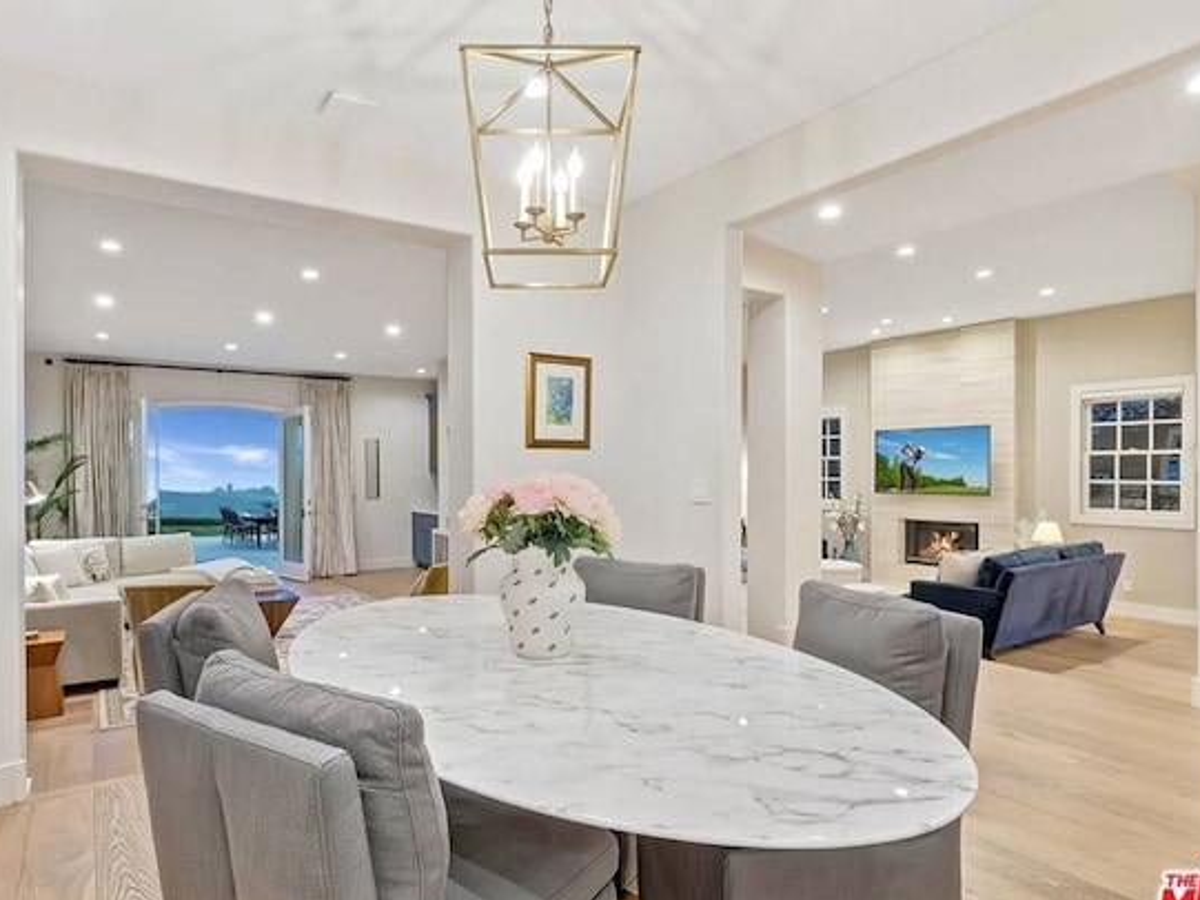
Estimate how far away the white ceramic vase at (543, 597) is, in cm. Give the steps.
Edges: (538, 548), (538, 660)
Real size ≈ 27.0 cm
Size in the image = 660 - 548 = 112 px
Focal length ≈ 740 px
Depth = focal length · real size / size in the image = 740 · 27.0 / 112 = 178.4 cm
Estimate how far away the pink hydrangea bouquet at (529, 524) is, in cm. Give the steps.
Edges: (464, 531), (611, 504)
Real size ≈ 35.6 cm
Size in the image = √((611 - 464)² + (531 - 504)²) = 149 px
Depth = focal length · real size / size in the image = 740 · 35.6 / 149 = 176.8 cm
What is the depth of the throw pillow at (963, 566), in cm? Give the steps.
Edges: (937, 578), (991, 552)
Real size ≈ 42.2 cm
Size in the image = √((991 - 937)² + (578 - 552)²) = 60 px
Depth = focal length · real size / size in the image = 740 · 42.2 / 60 = 520.5 cm
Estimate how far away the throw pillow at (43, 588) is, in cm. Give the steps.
Edges: (25, 591), (67, 589)
Real size ≈ 24.6 cm
Size in the image = √((67 - 25)² + (591 - 589)²) = 42 px
Depth = focal length · real size / size in the image = 740 · 24.6 / 42 = 433.4 cm
